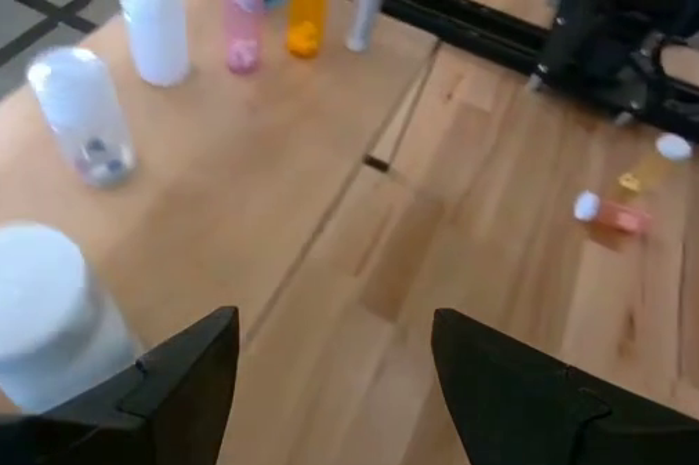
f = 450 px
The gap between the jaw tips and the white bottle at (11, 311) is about 9 centimeters.
